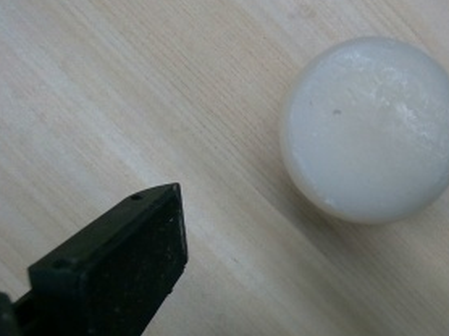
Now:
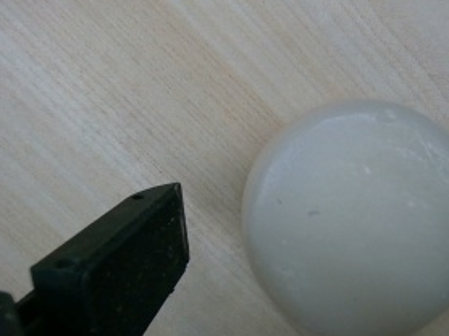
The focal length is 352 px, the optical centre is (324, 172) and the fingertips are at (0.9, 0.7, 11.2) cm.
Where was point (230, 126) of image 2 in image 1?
[263, 76]
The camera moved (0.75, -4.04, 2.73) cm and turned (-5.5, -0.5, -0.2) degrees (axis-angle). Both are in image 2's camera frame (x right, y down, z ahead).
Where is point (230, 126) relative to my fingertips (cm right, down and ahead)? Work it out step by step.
Same point in image 1: (263, 76)
Lens distortion: small
Corrected for the turn = (263, 76) rotated by (5.5, 0.5, 0.2) degrees = (265, 39)
Parallax in y = 39 - 126 = -87 px
Pixels from centre = 39 - 172 = -133 px
Depth = (focal length · move down - pixels from centre · move ahead) / parallax = (352 · (-4.04) - (-133) · 2.73) / (-87) = (-1422.08 - (-363.09)) / (-87) = -1058.99 / (-87) = 12.2 cm
Right of the camera = (x - centre x) · depth / focal length = (230 - 324) · 12.2 / 352 = -3.3 cm
Down from the camera = (y - centre y) · depth / focal length = (126 - 172) · 12.2 / 352 = -1.6 cm
Offset = (right, down, depth) - fingertips = (-3.3, -1.6, 12.2) - (0.9, 0.7, 11.2) = (-4.2, -2.3, 1.0) cm
Would closing now pinch that exact spot? no
